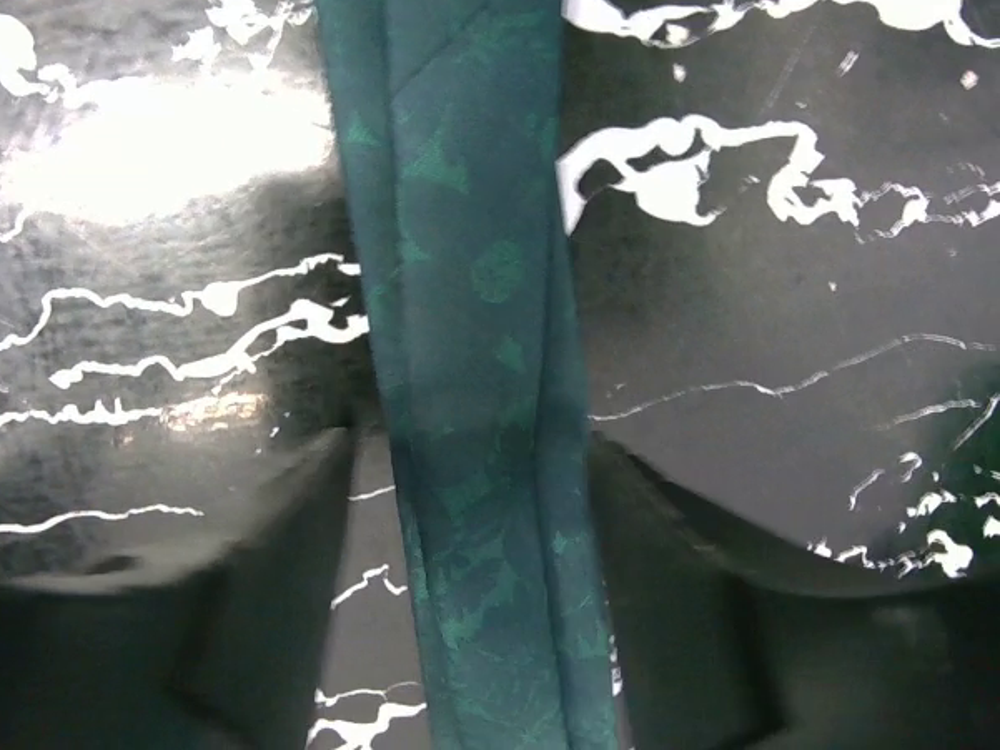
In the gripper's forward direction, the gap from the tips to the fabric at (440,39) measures 0.04 meters.
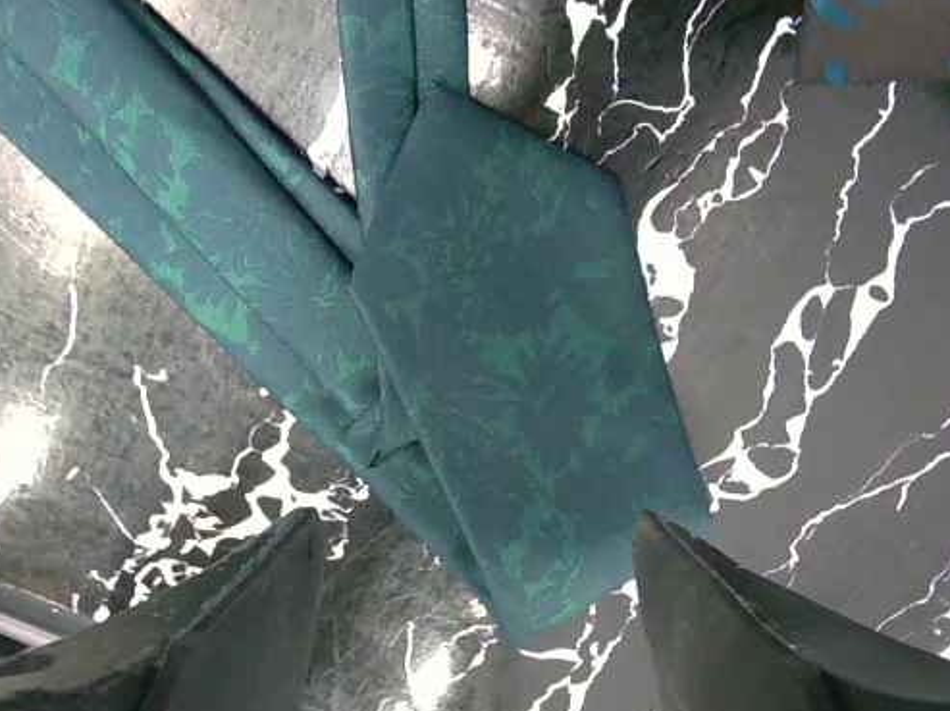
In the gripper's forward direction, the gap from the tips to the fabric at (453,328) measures 0.07 meters.
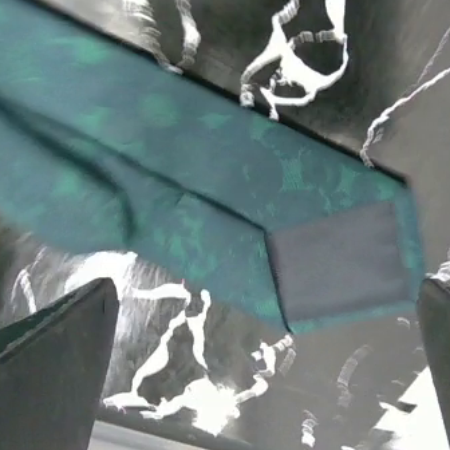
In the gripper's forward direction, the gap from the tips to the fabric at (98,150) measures 0.06 meters.
